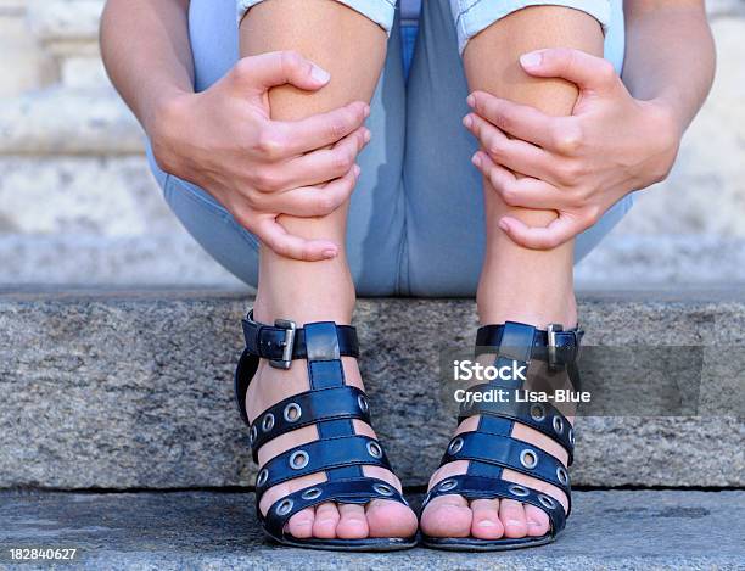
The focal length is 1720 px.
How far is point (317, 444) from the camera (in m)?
1.05
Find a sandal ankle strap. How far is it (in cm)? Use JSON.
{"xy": [290, 341], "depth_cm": 107.3}
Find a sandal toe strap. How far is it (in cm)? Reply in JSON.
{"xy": [500, 492], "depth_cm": 104.1}
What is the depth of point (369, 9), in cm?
108.4
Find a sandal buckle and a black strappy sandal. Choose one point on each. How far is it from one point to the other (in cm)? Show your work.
Sandal buckle: at (285, 343), depth ≈ 107.4 cm
Black strappy sandal: at (328, 421), depth ≈ 105.6 cm
Difference across the image ≈ 5.4 cm
Depth difference = 107.4 − 105.6 = 1.8 cm
Total distance = √(difference across the image² + depth difference²) = √(5.4² + 1.8²) = 5.7 cm
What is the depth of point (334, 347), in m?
1.07
